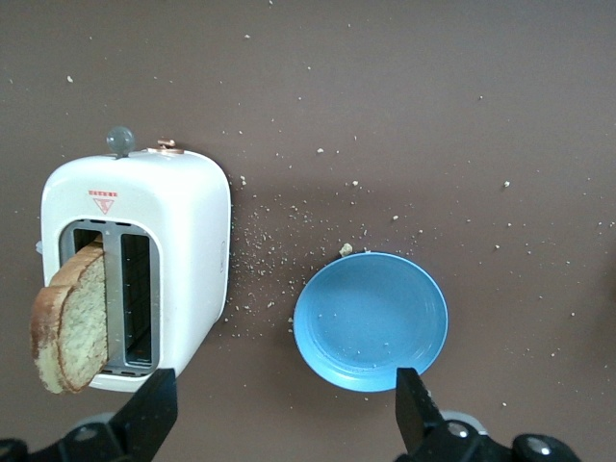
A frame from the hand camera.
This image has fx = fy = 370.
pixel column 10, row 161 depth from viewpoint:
18.1 in
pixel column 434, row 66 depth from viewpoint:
16.5 in
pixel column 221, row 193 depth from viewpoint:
16.4 in
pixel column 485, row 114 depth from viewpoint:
16.9 in
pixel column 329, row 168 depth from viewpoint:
17.8 in
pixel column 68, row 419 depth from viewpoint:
21.9 in
